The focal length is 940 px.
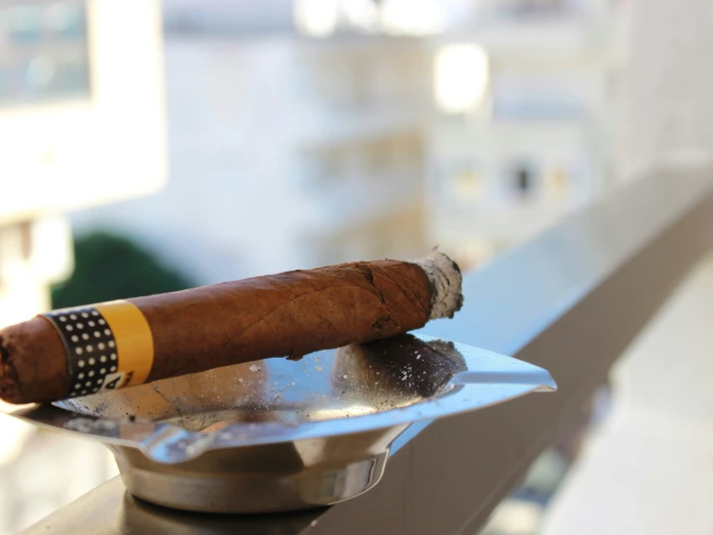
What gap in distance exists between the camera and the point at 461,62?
725 cm

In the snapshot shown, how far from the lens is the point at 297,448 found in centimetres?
26

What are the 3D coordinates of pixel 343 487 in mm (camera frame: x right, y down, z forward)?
(-4, 68, 294)

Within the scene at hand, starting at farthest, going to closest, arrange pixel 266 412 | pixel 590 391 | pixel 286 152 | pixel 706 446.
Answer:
pixel 286 152, pixel 706 446, pixel 590 391, pixel 266 412

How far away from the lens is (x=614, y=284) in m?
0.68

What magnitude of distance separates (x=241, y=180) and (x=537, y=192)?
218 cm

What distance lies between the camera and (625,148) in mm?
1261

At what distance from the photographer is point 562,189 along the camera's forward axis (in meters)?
6.72

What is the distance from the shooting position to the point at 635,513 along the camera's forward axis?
1.01 meters

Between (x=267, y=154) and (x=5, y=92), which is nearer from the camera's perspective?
(x=5, y=92)

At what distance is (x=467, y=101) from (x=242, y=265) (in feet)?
7.04

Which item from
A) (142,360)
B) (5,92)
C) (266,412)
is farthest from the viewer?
(5,92)

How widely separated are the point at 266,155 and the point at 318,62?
77 cm

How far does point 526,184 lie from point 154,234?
2.87 meters

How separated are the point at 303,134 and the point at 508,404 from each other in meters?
6.40

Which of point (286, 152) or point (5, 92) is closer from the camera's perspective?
point (5, 92)

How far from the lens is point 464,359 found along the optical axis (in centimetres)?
32

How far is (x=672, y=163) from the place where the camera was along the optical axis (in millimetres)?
1181

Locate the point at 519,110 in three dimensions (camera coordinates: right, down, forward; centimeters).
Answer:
(118, -114, 685)

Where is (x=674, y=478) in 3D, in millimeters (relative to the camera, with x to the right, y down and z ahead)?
(352, 233, 1053)

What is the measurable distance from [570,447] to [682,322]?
2801mm

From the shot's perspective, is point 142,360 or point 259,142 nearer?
point 142,360

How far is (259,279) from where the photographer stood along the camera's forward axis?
30cm
